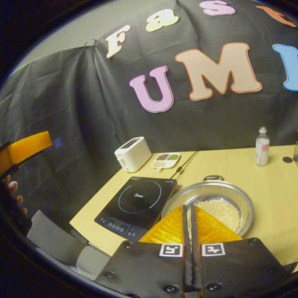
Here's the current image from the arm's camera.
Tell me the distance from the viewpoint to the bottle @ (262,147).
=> 38.6 cm.
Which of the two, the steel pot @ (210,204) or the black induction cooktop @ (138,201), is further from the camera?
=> The black induction cooktop.
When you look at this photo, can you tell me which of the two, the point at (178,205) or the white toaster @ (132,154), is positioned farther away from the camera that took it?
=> The white toaster @ (132,154).
